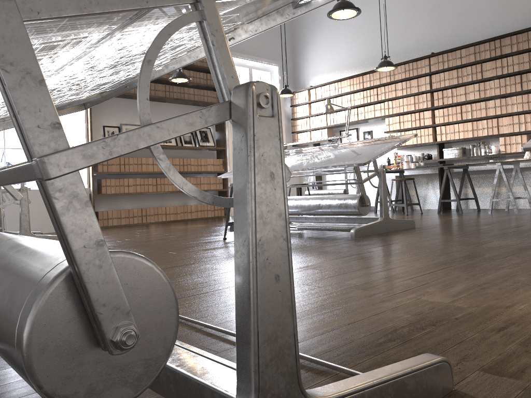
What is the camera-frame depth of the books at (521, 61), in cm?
625.7
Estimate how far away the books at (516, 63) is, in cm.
630.3
